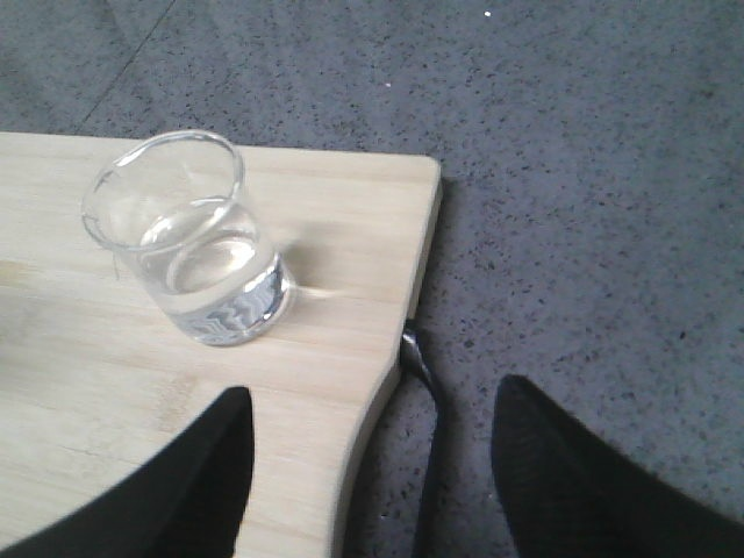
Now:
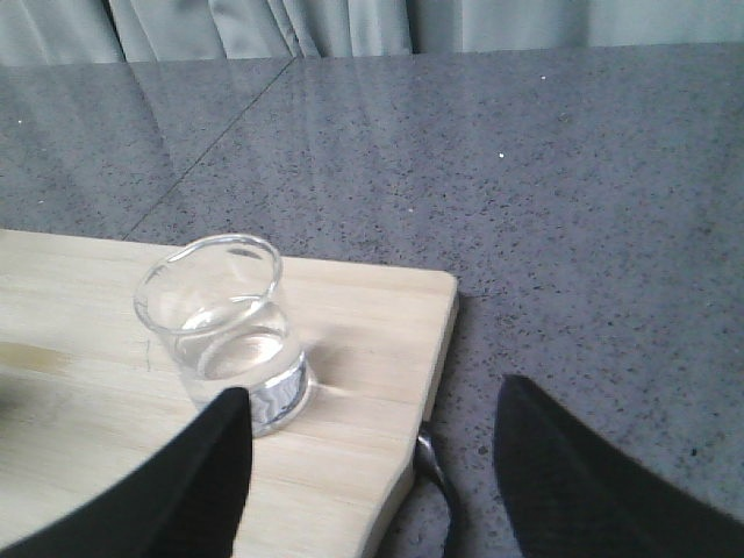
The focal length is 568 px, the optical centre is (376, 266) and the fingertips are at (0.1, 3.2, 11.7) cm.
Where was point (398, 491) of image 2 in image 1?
[384, 390]
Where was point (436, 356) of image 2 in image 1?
[419, 251]
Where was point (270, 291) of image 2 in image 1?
[234, 193]
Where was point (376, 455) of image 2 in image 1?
[360, 357]
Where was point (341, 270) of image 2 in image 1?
[314, 159]
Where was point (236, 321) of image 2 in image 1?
[200, 231]
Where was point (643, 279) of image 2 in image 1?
[638, 152]
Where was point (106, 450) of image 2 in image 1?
[83, 365]
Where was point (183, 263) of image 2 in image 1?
[133, 167]
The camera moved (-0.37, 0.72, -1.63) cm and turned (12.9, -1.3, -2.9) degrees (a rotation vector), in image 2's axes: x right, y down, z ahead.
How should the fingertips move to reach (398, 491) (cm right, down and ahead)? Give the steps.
In image 1: (384, 390)
Lens distortion: small
Without the rotation = (384, 390) rotated by (-12.9, 1.3, 2.9) degrees = (388, 534)
Shift in y = 534 − 491 = 43 px
Pixels from centre = 534 − 266 = 268 px
Depth = (focal length × move down − pixels from centre × move ahead) / shift = (568 × 0.72 − 268 × (-1.63)) / 43 = (408.96 − (-436.84)) / 43 = 845.8 / 43 = 19.7 cm
Right of the camera = (x − centre x) × depth / focal length = (398 − 376) × 19.7 / 568 = 0.8 cm
Down from the camera = (y − centre y) × depth / focal length = (491 − 266) × 19.7 / 568 = 7.8 cm
Offset = (right, down, depth) − fingertips = (0.8, 7.8, 19.7) − (0.1, 3.2, 11.7) = (0.7, 4.6, 8.0) cm
Would the fingertips close on that exact spot? no
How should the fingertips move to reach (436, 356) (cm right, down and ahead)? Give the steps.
In image 1: (419, 251)
Lens distortion: small
Without the rotation = (419, 251) rotated by (-12.9, 1.3, 2.9) degrees = (430, 383)
Shift in y = 383 − 356 = 27 px
Pixels from centre = 383 − 266 = 117 px
Depth = (focal length × move down − pixels from centre × move ahead) / shift = (568 × 0.72 − 117 × (-1.63)) / 27 = (408.96 − (-190.71)) / 27 = 599.67 / 27 = 22.2 cm
Right of the camera = (x − centre x) × depth / focal length = (436 − 376) × 22.2 / 568 = 2.3 cm
Down from the camera = (y − centre y) × depth / focal length = (356 − 266) × 22.2 / 568 = 3.5 cm
Offset = (right, down, depth) − fingertips = (2.3, 3.5, 22.2) − (0.1, 3.2, 11.7) = (2.2, 0.3, 10.5) cm
Would the fingertips close on that exact spot? no
